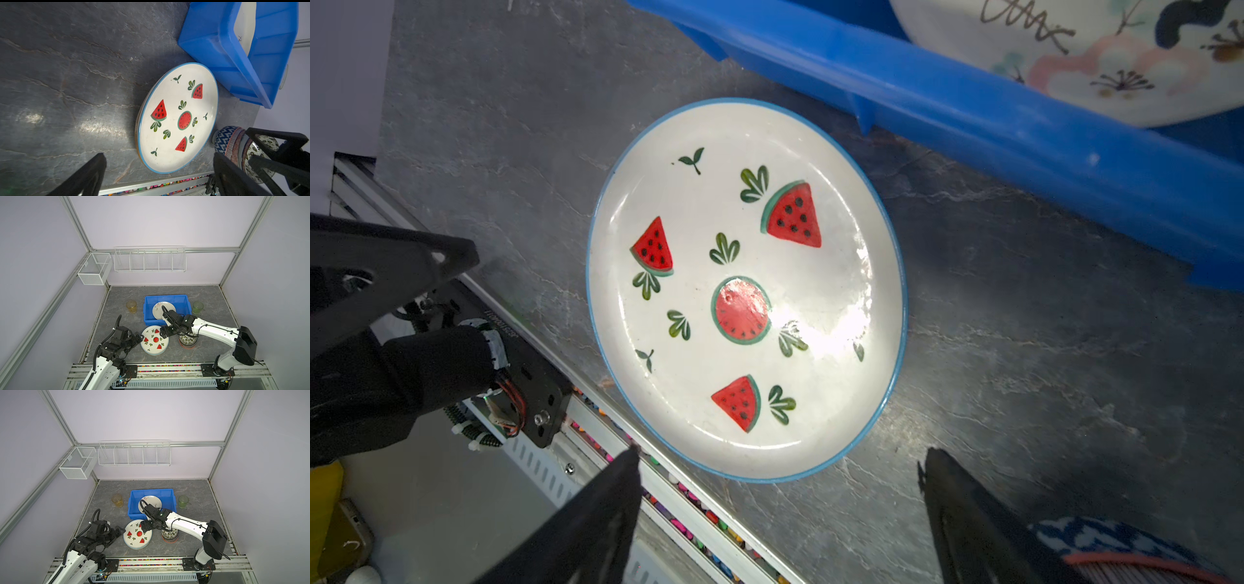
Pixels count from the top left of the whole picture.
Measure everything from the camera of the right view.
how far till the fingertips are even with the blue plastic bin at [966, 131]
1.4 in
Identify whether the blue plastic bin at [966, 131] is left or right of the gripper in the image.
right
